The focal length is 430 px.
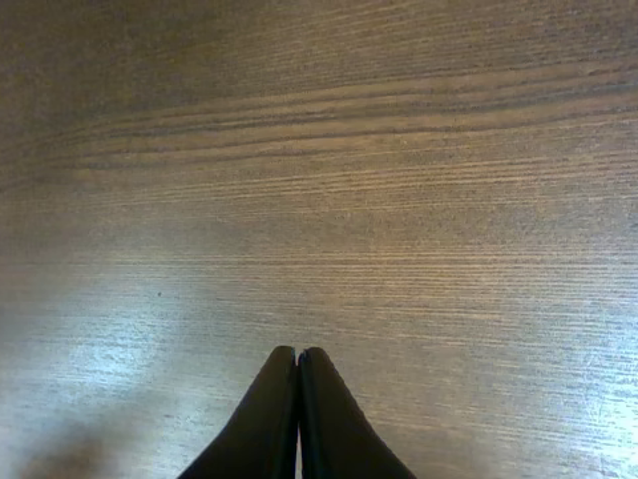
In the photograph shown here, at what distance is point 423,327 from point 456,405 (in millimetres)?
52

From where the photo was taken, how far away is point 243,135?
272 mm

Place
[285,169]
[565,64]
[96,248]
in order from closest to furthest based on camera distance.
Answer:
[565,64]
[285,169]
[96,248]

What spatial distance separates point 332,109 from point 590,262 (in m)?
0.161

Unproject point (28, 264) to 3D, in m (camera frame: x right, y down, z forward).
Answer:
(-0.246, 0.021, 0.351)

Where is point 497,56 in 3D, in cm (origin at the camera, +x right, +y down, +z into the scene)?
(9.1, -9.3, 22.3)

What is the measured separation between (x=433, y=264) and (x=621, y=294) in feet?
0.307

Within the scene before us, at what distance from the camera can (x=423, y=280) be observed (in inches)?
10.07

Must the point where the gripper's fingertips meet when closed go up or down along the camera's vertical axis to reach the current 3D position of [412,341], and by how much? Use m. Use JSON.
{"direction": "down", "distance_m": 0.027}

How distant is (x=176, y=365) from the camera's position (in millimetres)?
323

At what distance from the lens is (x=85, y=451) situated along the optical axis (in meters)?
0.374

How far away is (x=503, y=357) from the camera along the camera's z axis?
25.1 centimetres

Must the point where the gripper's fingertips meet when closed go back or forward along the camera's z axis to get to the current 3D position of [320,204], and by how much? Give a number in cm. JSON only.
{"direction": "forward", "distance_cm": 17.1}

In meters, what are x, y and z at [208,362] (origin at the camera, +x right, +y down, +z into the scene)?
(-0.082, 0.091, 0.314)

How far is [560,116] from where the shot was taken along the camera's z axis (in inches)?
8.66

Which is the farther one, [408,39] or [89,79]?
[89,79]

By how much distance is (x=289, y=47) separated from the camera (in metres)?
0.253

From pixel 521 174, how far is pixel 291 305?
6.14 inches

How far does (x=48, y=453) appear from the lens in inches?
15.37

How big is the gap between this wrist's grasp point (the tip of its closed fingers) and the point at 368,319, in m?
0.180

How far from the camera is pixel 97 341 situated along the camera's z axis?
344 millimetres

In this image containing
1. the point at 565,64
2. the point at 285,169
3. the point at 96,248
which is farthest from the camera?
the point at 96,248

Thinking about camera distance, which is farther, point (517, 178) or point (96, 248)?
point (96, 248)

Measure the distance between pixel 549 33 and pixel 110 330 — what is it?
0.351 m

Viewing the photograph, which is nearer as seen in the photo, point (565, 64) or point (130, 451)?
point (565, 64)

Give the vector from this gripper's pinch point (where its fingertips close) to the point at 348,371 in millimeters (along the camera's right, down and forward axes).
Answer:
(24, 51, 186)

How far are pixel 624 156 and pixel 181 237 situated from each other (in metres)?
0.263
